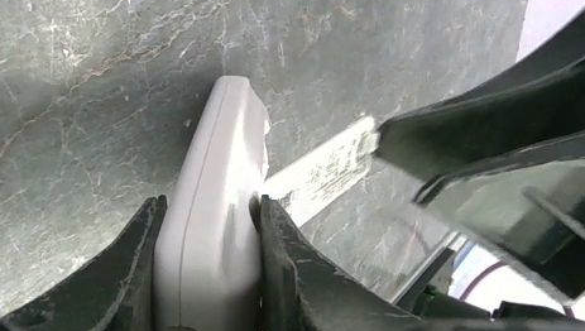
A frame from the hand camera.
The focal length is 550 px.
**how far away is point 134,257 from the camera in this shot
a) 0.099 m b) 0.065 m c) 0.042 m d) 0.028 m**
a

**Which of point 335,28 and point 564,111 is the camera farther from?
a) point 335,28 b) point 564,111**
a

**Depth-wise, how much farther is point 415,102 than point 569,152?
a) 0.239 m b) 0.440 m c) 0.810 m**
a

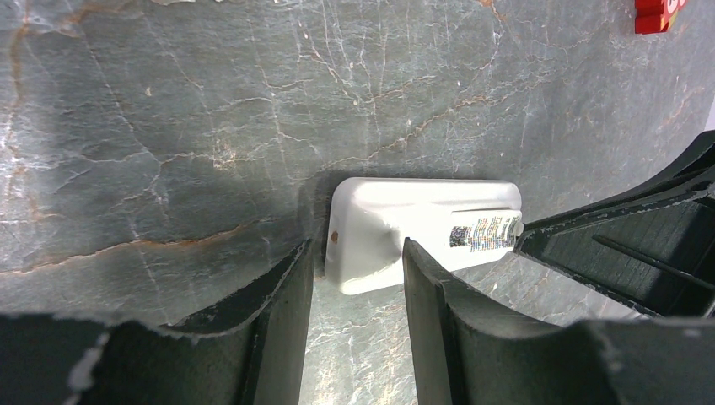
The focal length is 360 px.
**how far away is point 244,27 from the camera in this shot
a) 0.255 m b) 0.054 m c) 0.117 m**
c

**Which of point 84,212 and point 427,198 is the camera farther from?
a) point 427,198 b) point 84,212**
a

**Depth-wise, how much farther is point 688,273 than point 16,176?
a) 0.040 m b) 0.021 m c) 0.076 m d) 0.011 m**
c

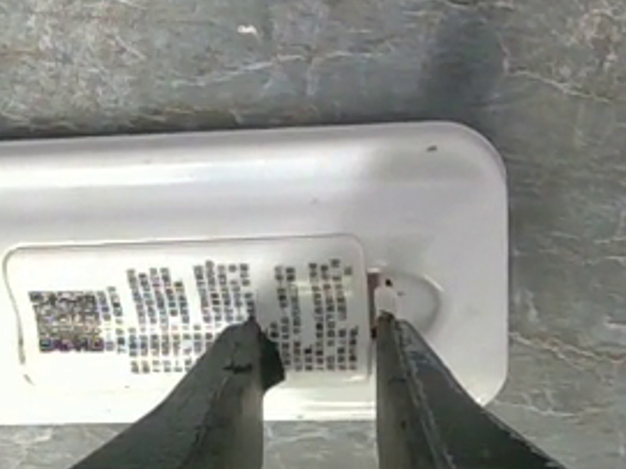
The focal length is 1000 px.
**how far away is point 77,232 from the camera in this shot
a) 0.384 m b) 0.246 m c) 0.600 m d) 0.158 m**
d

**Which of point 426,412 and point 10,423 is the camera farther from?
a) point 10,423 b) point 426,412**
a

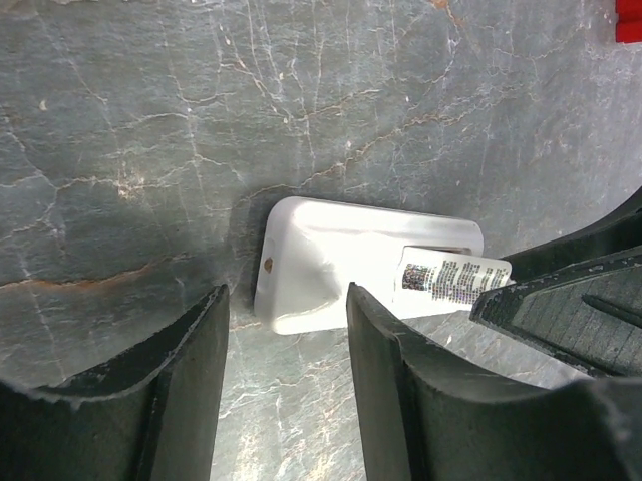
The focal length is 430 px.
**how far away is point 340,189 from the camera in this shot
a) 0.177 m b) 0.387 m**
a

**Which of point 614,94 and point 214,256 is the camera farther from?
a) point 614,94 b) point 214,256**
a

